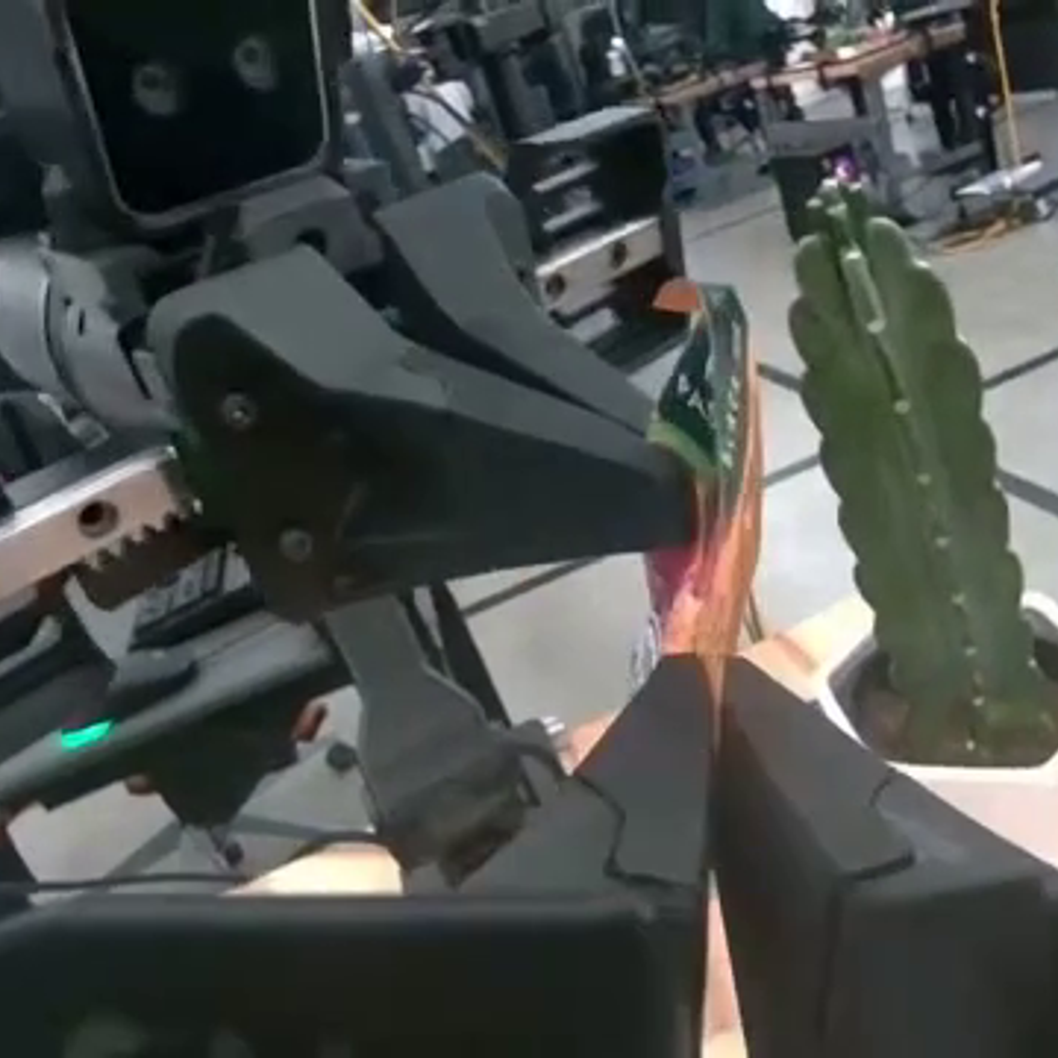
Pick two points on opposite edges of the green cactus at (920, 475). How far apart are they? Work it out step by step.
True size ≈ 6.4 cm
Edge pixels: (839, 499), (994, 454)
Size in the image = √((994 − 839)² + (499 − 454)²) = 161 px
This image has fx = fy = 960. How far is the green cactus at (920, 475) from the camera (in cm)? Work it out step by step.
Depth = focal length × true size ÷ size in the image = 960 × 6.4 ÷ 161 = 38.2 cm
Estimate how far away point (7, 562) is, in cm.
14.0
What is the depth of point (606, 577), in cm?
275.9
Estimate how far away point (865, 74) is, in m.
4.569
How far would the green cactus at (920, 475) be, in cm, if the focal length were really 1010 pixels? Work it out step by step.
Depth = focal length × true size ÷ size in the image = 1010 × 6.4 ÷ 161 = 40.1 cm
